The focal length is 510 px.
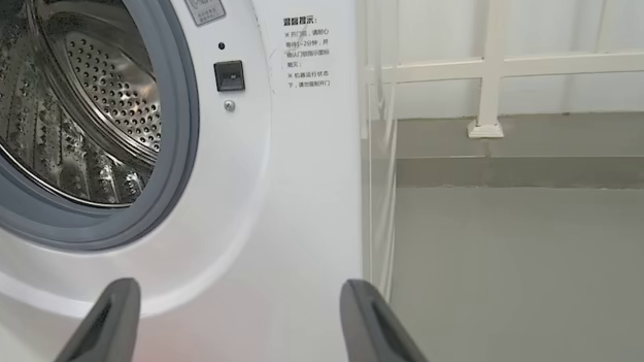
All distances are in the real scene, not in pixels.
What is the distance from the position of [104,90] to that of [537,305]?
2.574ft

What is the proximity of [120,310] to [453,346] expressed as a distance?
0.762 metres

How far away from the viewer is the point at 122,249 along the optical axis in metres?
0.488

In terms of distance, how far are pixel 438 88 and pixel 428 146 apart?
0.172 m

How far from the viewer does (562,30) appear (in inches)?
49.75

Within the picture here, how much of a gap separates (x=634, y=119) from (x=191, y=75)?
124.1 cm

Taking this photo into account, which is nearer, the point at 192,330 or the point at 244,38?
the point at 244,38

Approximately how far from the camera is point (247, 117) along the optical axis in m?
0.405

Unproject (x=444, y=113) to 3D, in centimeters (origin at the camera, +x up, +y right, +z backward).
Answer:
(16.3, 30.1, -139.6)

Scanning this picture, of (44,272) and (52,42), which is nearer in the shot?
(44,272)

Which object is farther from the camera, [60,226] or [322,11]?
[60,226]

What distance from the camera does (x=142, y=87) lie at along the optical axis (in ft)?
2.617

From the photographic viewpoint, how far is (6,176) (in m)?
0.540

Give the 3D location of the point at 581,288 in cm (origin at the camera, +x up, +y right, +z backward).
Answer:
(-18.0, 42.1, -89.8)

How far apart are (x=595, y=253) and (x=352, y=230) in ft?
2.460

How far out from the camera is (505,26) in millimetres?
1212

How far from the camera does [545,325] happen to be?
2.683 feet

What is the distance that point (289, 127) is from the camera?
38.4cm

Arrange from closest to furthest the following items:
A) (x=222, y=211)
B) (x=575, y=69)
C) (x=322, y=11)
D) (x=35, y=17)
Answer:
(x=322, y=11) → (x=222, y=211) → (x=35, y=17) → (x=575, y=69)

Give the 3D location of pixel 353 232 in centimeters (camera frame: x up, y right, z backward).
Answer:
(-4.2, 2.4, -41.1)

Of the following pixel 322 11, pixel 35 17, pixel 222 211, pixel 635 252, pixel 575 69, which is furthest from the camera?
pixel 575 69

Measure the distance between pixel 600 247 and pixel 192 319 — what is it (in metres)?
0.824

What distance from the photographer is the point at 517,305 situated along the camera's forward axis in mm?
864
